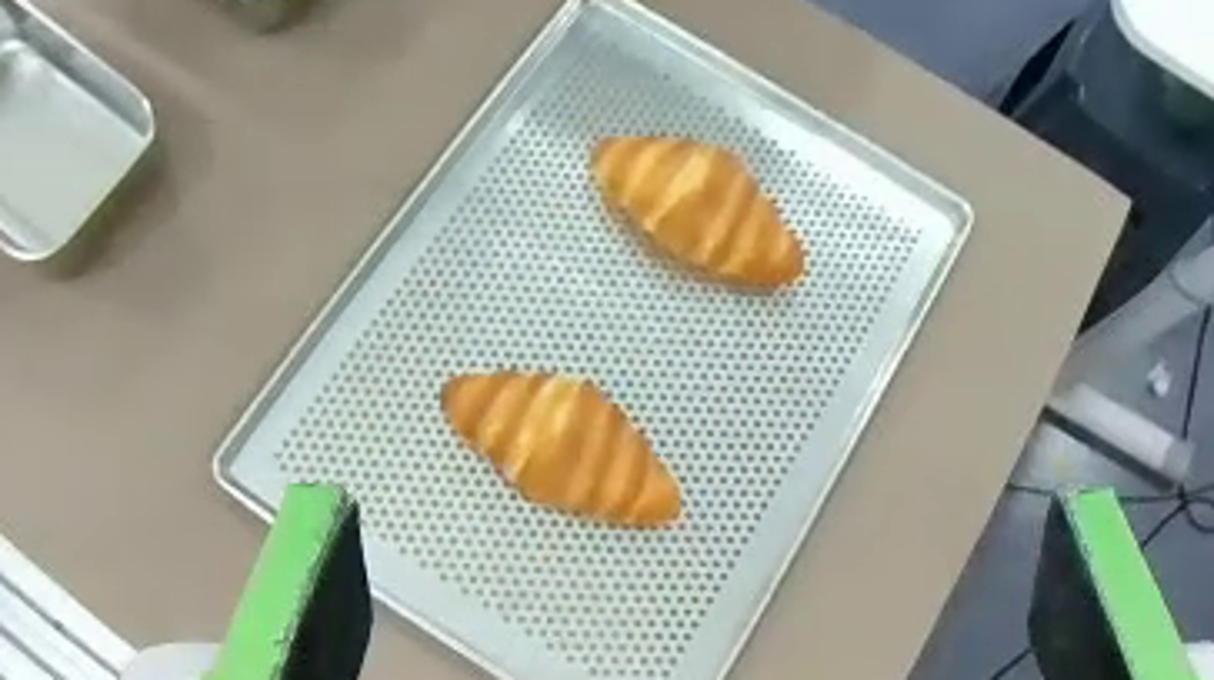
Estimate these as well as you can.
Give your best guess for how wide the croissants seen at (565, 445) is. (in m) 0.070 meters
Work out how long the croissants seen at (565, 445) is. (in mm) 132 millimeters
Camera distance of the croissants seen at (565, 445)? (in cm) 63.9 centimeters
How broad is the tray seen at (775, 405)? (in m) 0.309 meters
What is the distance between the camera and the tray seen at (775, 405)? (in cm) 71.6 centimeters
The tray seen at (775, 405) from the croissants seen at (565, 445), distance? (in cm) 14.0 centimeters
